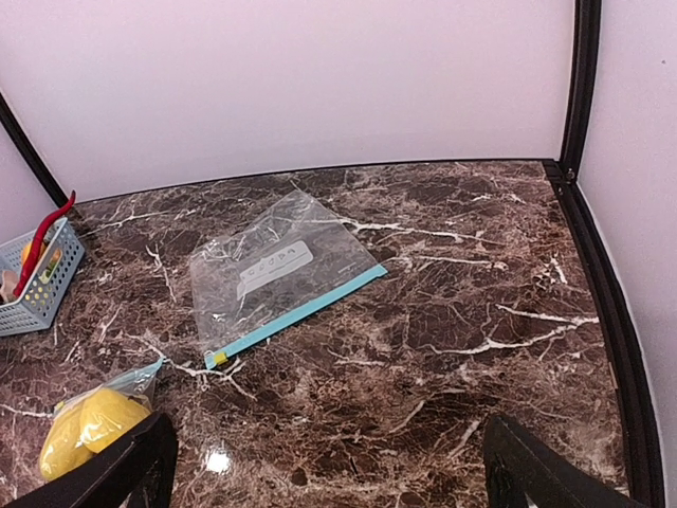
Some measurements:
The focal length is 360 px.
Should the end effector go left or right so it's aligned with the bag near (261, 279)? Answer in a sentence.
Horizontally, the bag near (261, 279) is offset from the gripper to the left.
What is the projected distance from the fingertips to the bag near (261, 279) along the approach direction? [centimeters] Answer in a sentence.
Ignoring sideways offset, the bag near (261, 279) is ahead of the fingertips along the approach axis by 31.2 cm.
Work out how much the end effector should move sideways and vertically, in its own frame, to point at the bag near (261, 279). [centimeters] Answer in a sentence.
It's 8.2 cm to the left and 12.5 cm down in the gripper's frame.
